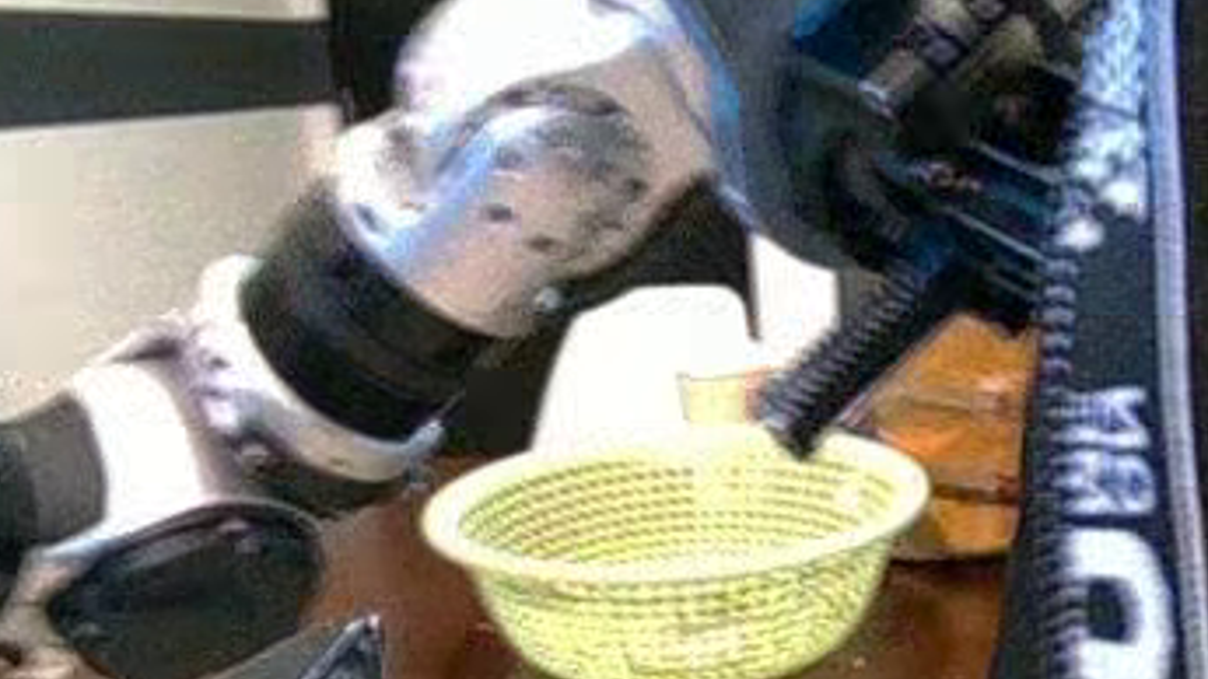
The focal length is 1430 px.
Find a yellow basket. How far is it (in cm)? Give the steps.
Location: (772, 561)
Endpoints: (480, 594), (899, 532)
Size in pixels = √((899 − 480)² + (594 − 532)²) = 424 px
Actual size ≈ 24.4 cm
Depth = focal length × actual size ÷ size in pixels = 1430 × 24.4 ÷ 424 = 82.3 cm
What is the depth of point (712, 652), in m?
0.80
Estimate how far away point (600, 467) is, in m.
0.93
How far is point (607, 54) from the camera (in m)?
0.28
